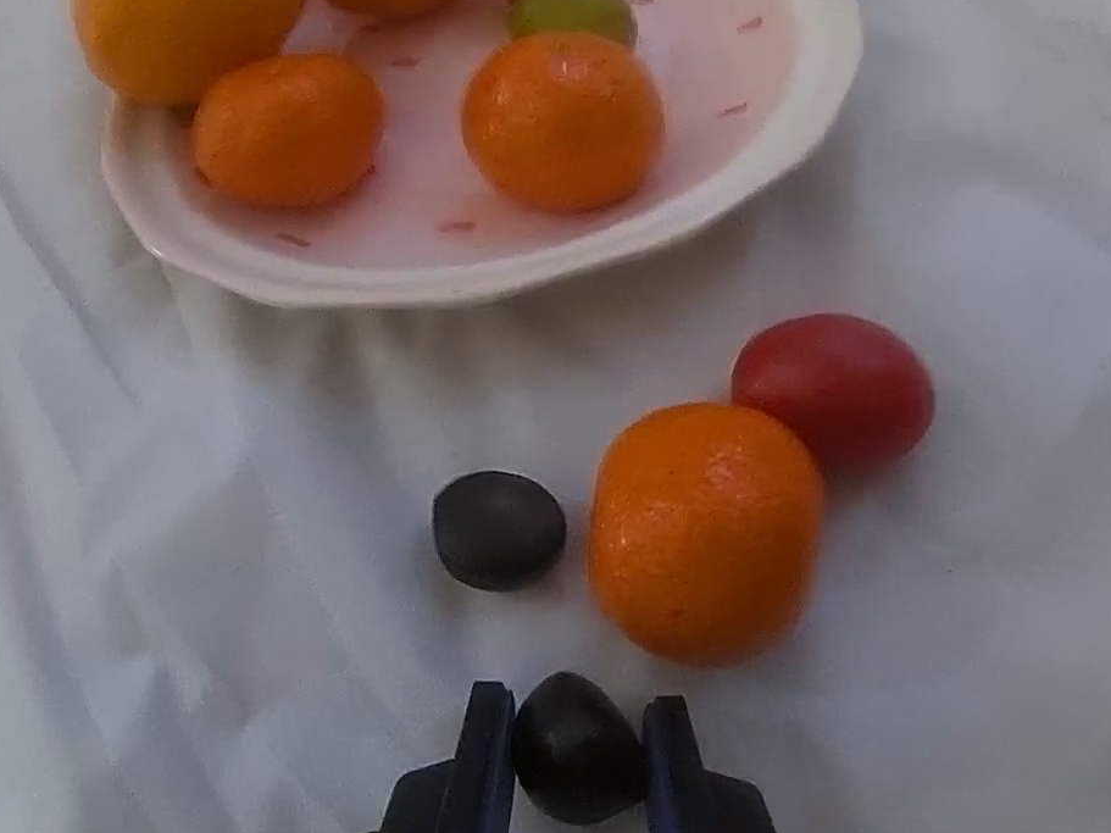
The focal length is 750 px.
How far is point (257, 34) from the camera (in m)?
0.140
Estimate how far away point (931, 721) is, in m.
0.126
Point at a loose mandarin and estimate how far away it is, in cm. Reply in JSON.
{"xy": [703, 533], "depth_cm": 11.1}
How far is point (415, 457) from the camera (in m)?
0.145
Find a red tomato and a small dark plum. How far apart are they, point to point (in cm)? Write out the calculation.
Red tomato: at (834, 390), depth ~ 12.6 cm
Small dark plum: at (578, 750), depth ~ 10.9 cm
Offset across the image ~ 7.3 cm
Depth offset = 12.6 - 10.9 = 1.7 cm
Total distance = sqrt(offset across the image**2 + depth offset**2) = sqrt(7.3**2 + 1.7**2) = 7.5 cm
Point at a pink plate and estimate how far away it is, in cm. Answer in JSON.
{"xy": [798, 73], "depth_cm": 14.9}
